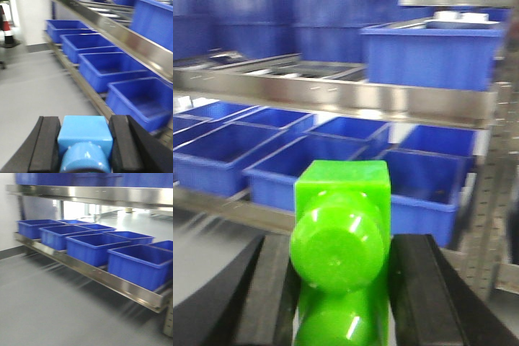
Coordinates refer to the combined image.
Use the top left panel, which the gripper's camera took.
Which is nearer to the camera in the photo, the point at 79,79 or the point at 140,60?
the point at 140,60

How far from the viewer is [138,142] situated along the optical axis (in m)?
0.089

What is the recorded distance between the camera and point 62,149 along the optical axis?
0.328 ft

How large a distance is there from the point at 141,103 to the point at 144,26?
26.90 inches

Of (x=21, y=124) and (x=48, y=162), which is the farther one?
(x=21, y=124)

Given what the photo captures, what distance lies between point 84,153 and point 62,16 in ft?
8.210

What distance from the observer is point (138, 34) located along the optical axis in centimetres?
82.2

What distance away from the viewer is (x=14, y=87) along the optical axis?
186.9cm

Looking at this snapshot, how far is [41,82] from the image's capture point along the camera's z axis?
1964 mm

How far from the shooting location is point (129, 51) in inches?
34.29

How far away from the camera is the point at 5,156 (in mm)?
1269

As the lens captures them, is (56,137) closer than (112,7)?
Yes

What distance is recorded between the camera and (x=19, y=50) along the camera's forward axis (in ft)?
8.226

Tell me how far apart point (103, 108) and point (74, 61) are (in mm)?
584

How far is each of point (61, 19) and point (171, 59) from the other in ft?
6.517

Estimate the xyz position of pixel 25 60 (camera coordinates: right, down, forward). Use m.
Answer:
(-0.790, -0.340, 2.306)

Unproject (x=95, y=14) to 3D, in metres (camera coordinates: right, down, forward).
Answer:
(0.054, -0.446, 1.094)
